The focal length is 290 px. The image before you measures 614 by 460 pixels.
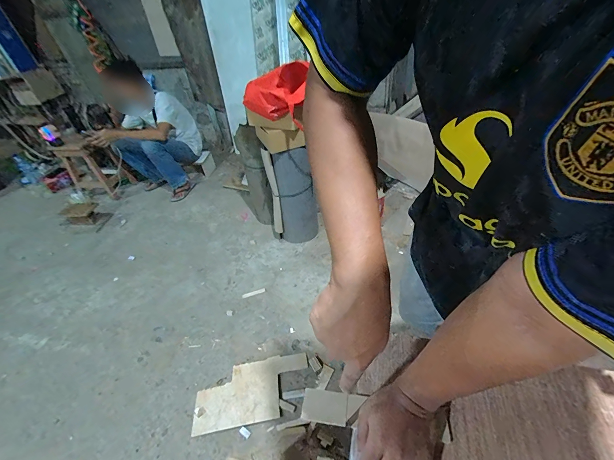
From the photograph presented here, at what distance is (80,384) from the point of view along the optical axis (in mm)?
1225

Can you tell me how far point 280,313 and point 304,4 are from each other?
128.8 centimetres

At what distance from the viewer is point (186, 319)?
1409 millimetres

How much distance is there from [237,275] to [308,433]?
856 millimetres

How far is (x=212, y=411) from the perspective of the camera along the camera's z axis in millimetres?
1099

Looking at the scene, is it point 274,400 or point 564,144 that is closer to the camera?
point 564,144

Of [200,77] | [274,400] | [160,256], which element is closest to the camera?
[274,400]

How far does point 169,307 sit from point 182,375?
372 mm

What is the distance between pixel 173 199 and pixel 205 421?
162.2cm

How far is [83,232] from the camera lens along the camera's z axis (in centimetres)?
196.2

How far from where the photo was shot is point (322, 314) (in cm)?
30.1

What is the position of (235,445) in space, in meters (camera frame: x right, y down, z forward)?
(-0.252, 0.766, 1.012)

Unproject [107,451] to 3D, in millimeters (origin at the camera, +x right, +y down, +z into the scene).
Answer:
(-725, 806, 1038)

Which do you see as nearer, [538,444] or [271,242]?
[538,444]

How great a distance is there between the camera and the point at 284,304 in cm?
144.1

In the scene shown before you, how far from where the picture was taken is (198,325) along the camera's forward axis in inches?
54.13

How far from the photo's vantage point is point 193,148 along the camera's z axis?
2.266m

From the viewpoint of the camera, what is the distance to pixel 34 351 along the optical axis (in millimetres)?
1340

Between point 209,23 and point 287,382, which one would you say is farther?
point 209,23

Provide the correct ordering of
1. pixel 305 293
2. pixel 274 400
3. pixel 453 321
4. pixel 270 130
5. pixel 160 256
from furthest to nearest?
pixel 160 256
pixel 305 293
pixel 270 130
pixel 274 400
pixel 453 321

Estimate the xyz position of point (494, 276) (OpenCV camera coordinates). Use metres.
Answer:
(0.178, 0.044, 0.270)

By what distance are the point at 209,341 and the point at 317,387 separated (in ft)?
1.745

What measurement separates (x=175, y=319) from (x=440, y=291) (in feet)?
4.353
